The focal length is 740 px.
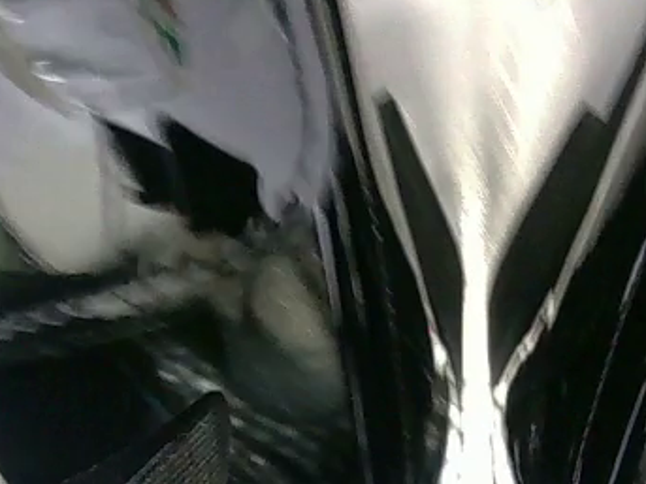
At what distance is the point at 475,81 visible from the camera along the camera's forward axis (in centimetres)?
15.9

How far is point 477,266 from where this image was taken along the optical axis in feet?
0.604

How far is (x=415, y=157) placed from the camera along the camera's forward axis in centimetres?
17.0

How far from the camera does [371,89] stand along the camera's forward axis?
16.1cm

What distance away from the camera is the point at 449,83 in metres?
0.160

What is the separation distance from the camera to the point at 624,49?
0.489ft

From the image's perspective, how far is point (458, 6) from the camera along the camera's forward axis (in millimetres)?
150
